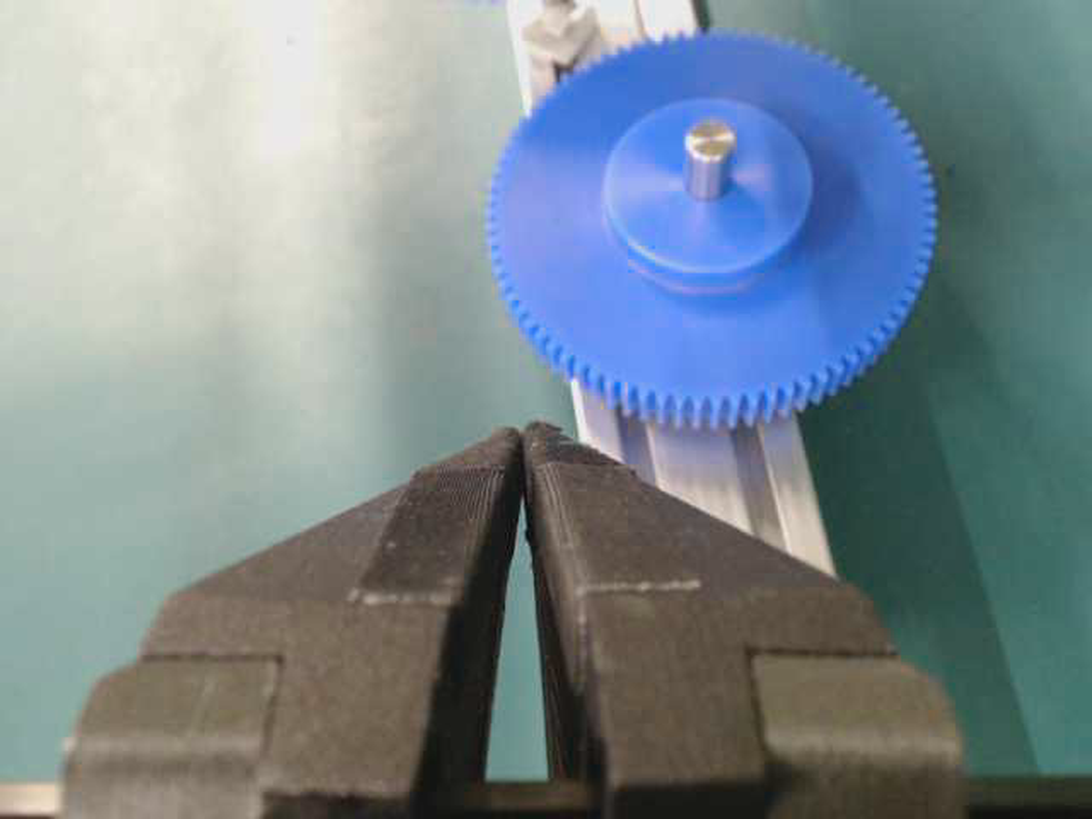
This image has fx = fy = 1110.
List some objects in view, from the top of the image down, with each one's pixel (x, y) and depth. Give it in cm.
blue plastic gear: [766, 299], 28.6 cm
aluminum rail: [756, 480], 29.5 cm

